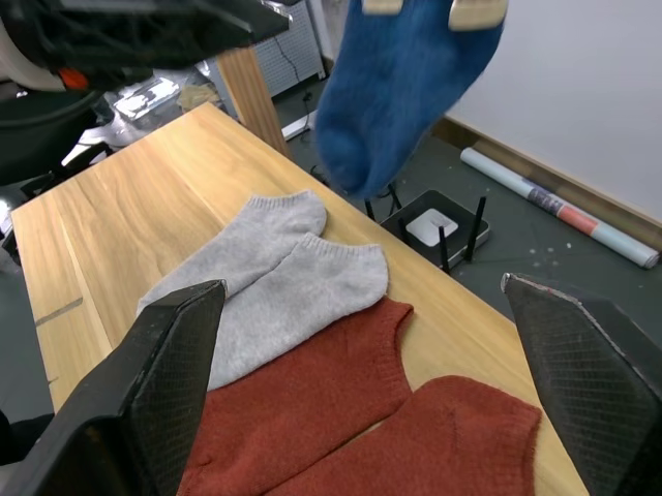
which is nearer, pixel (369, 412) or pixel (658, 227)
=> That would be pixel (369, 412).
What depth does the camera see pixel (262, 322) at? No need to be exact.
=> The depth is 32cm.
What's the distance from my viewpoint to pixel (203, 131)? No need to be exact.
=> Maybe 55cm.
